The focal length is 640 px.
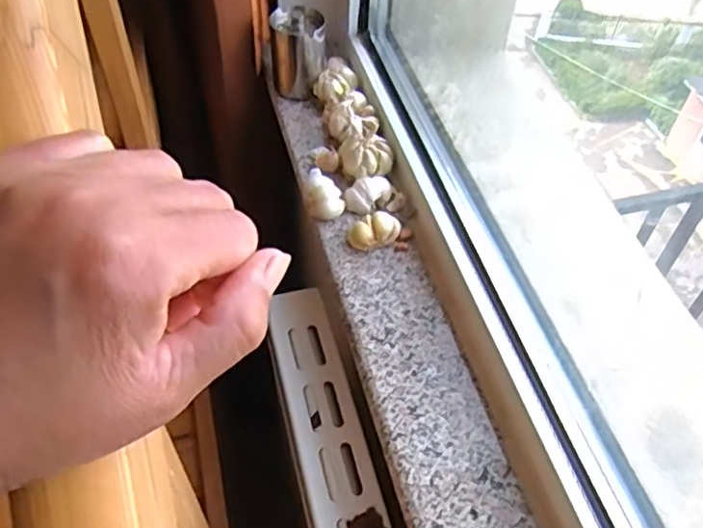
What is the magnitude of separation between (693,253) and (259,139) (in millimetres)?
1017

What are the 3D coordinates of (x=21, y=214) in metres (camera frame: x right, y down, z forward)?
(-0.090, -0.013, 0.178)

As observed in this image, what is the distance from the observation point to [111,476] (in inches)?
8.22

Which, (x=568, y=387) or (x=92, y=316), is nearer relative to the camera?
(x=92, y=316)

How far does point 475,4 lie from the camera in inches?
31.04

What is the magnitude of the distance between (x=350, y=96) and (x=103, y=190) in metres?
0.52

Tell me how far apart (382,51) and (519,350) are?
417mm

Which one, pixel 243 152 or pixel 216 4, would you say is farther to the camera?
pixel 243 152

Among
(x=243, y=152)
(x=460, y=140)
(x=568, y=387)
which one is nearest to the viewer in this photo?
(x=568, y=387)

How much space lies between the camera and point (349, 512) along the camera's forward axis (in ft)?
1.76

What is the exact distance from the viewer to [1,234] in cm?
17.7

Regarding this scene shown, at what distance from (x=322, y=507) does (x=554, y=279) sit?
29.1 cm

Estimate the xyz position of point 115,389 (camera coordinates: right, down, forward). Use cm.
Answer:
(-6.6, 3.5, 18.1)

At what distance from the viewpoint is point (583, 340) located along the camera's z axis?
55.6 centimetres

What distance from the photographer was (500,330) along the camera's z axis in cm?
51.7

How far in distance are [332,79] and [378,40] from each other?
0.09m

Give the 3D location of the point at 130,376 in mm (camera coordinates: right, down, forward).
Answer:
(-62, 32, 183)

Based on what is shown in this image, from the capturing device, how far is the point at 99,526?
20.5 centimetres

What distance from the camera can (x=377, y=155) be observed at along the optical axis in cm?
65.4

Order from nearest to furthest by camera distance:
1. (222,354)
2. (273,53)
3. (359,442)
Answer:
1. (222,354)
2. (359,442)
3. (273,53)

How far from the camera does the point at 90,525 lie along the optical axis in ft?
0.67

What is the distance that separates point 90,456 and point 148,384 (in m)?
0.03

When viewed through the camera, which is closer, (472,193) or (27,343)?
(27,343)
